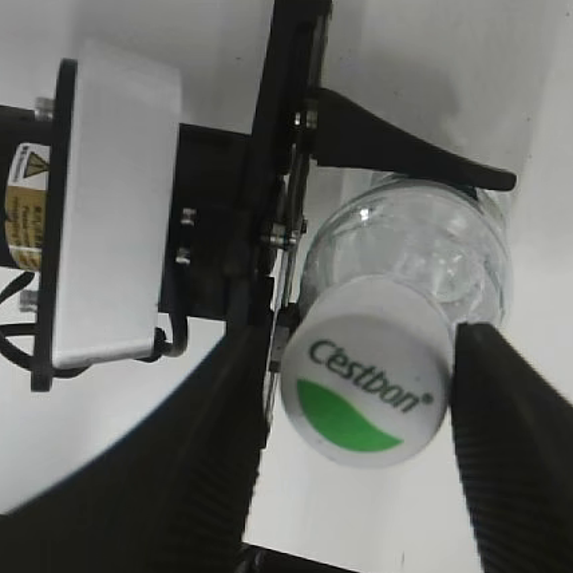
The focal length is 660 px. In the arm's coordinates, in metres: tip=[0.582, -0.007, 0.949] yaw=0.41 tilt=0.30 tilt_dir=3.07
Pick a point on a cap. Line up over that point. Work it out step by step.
Cap: pixel (364, 390)
Where the gripper would land: (358, 374)
Gap right in the image ≈ 0.003 m
Gap up in the image ≈ 0.002 m
Image right, in the arm's axes = (cos(yaw), sin(yaw)) = (cos(0.41), sin(0.41)) = (0.917, 0.399)
Image up, in the arm's axes = (-sin(yaw), cos(yaw)) = (-0.399, 0.917)
Move = gap right × image right + gap up × image up = 0.003 × (0.917, 0.399) + 0.002 × (-0.399, 0.917) = (0.002, 0.003) m
Goal = tip + move = (0.582, -0.007) + (0.002, 0.003) = (0.584, -0.004) m
Length of the move = √(0.002² + 0.003²) = 0.004 m
Lined up to begin with (within 0.02 m)? 0.004 < 0.02, so yes
